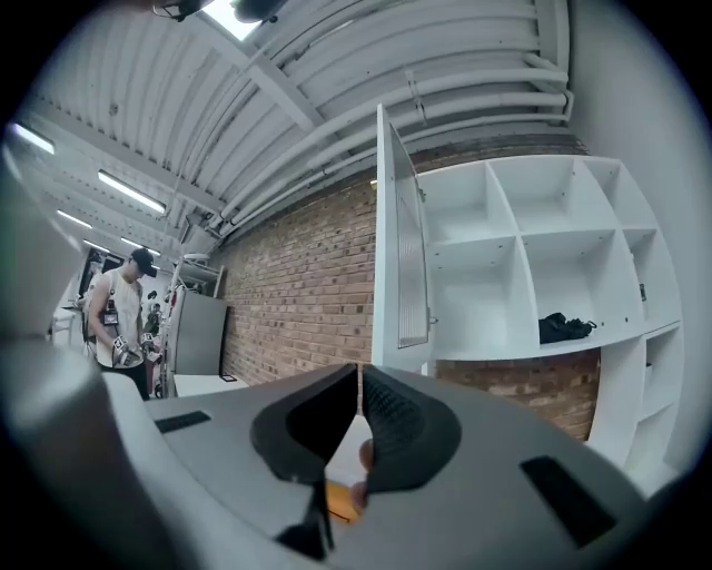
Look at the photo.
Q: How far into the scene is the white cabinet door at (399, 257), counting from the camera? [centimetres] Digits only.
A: 25.0
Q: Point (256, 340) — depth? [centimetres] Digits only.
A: 127.8
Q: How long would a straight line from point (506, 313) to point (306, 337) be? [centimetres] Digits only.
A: 103.7
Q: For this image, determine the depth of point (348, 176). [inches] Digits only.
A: 50.9
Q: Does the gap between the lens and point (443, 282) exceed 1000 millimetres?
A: no
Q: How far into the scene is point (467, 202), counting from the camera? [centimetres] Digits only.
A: 63.9
